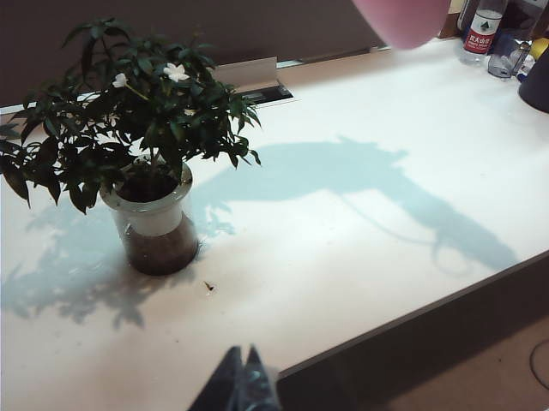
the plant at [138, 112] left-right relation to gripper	left
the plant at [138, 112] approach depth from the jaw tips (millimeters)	289
